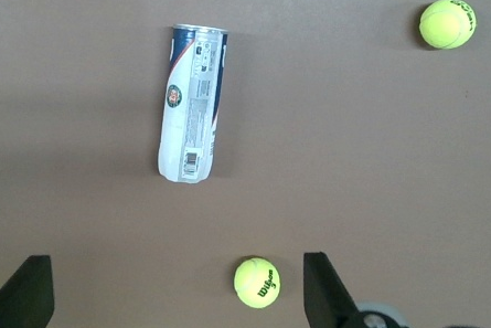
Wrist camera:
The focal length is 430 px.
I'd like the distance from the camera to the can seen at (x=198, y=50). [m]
I'd estimate 0.543 m.
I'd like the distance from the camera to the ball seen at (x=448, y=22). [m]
I'd estimate 0.550 m.
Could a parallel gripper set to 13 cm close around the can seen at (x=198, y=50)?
yep
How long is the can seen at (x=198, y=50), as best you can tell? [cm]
Maybe 20.5 cm.
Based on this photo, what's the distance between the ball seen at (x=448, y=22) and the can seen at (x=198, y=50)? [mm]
Close to 327 mm.
